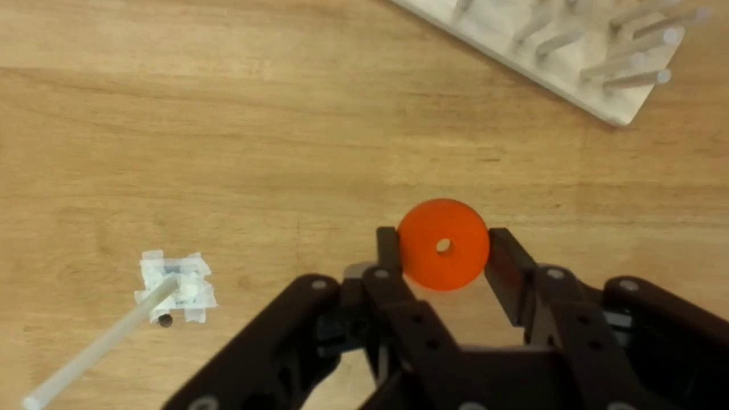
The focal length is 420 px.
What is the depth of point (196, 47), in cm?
22.8
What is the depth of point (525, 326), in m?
0.135
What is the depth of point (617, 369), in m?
0.079
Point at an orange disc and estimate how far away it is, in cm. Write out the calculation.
Pixel: (441, 229)
Endpoints: (440, 198), (448, 290)
Apparent size = sqrt((448 - 440)**2 + (290 - 198)**2) = 92 px
Physical size ~ 3.7 cm
Depth = focal length * physical size / apparent size = 420 * 3.7 / 92 = 16.9 cm
